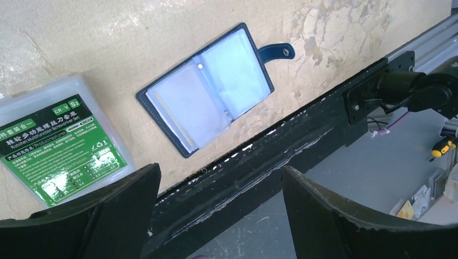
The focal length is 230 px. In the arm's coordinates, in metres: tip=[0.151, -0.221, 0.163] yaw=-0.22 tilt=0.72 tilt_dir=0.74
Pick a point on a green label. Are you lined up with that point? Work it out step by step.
Green label: pixel (62, 155)
Spot straight below the gripper: (168, 121)
Error right in the picture ≈ -0.102 m
Error up in the picture ≈ -0.013 m
Picture right, in the arm's axes = (cos(yaw), sin(yaw)) = (cos(-0.22), sin(-0.22)) = (0.976, -0.218)
Picture up, in the arm's axes = (-sin(yaw), cos(yaw)) = (0.218, 0.976)
Move = error right × picture right + error up × picture up = -0.102 × (0.976, -0.218) + (-0.013) × (0.218, 0.976) = (-0.102, 0.010) m
Target = tip + move = (0.151, -0.221) + (-0.102, 0.010) = (0.049, -0.211) m
Distance to move = √((-0.102)² + 0.010²) = 0.102 m
Lined up (within 0.02 m)? 0.102 ≥ 0.02, so no
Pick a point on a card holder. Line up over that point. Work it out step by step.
Card holder: pixel (210, 89)
Spot straight below the gripper: (168, 121)
Error right in the picture ≈ 0.052 m
Error up in the picture ≈ 0.036 m
Picture right, in the arm's axes = (cos(yaw), sin(yaw)) = (cos(-0.22), sin(-0.22)) = (0.976, -0.218)
Picture up, in the arm's axes = (-sin(yaw), cos(yaw)) = (0.218, 0.976)
Move = error right × picture right + error up × picture up = 0.052 × (0.976, -0.218) + 0.036 × (0.218, 0.976) = (0.059, 0.024) m
Target = tip + move = (0.151, -0.221) + (0.059, 0.024) = (0.210, -0.197) m
Distance to move = √(0.059² + 0.024²) = 0.064 m
Lined up before moving (within 0.02 m)? 0.064 ≥ 0.02, so no
